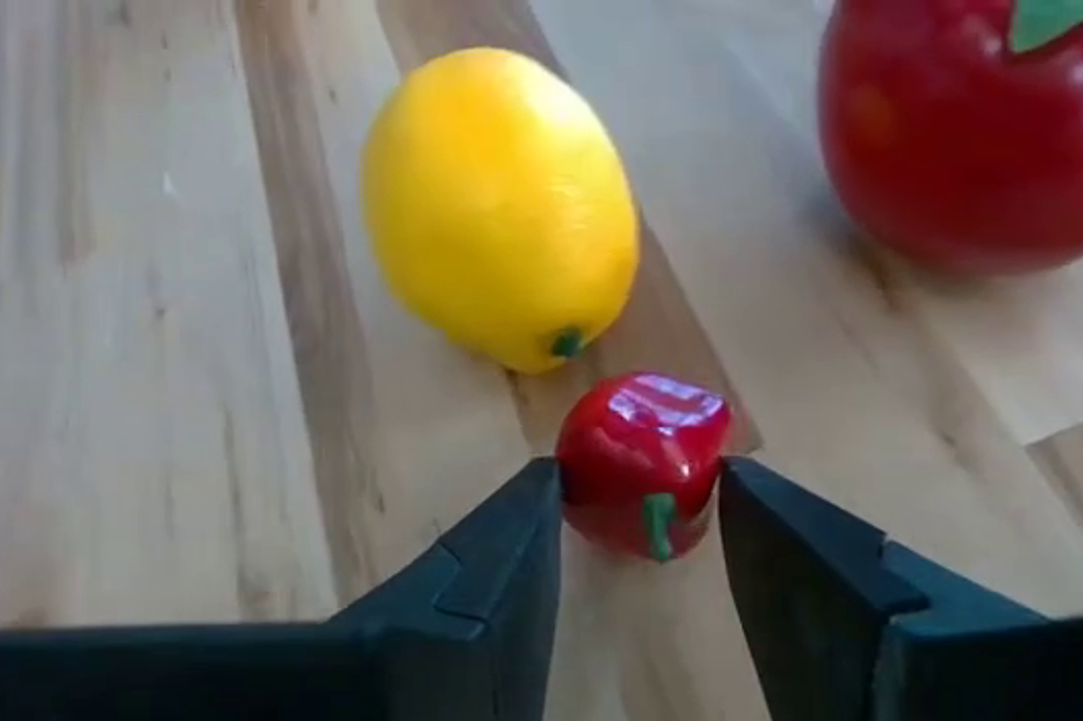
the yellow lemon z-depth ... 11.4cm
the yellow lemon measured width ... 5.9cm
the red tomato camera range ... 10.1cm
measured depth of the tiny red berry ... 10.5cm
